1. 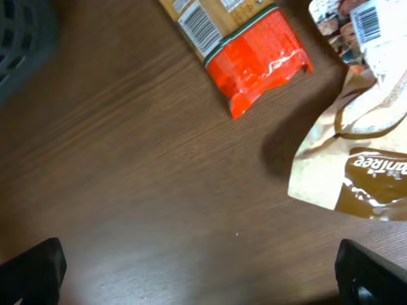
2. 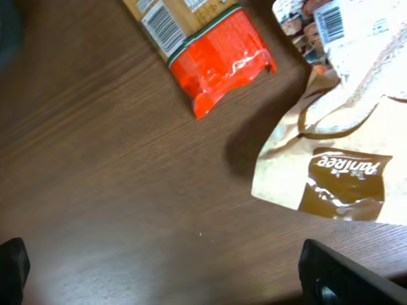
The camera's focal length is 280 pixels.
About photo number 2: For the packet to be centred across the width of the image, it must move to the left.
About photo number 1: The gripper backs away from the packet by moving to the left.
